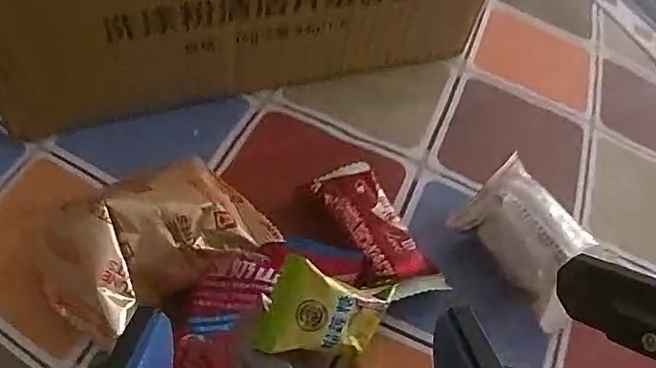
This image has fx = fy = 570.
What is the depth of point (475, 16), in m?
0.26
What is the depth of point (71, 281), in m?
0.16
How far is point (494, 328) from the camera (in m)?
0.19
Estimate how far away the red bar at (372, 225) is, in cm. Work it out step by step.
Real size: about 2.1 cm
Endpoints: (348, 241), (396, 211)
Size in pixels = sqrt((396 - 348)^2 + (241 - 211)^2) = 57 px
Distance = focal length * real size / size in pixels = 570 * 2.1 / 57 = 21.0 cm
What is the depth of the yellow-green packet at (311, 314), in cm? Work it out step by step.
Real size: about 3.4 cm
Endpoints: (269, 300), (373, 336)
Size in pixels = sqrt((373 - 269)^2 + (336 - 300)^2) = 110 px
Distance = focal length * real size / size in pixels = 570 * 3.4 / 110 = 17.6 cm
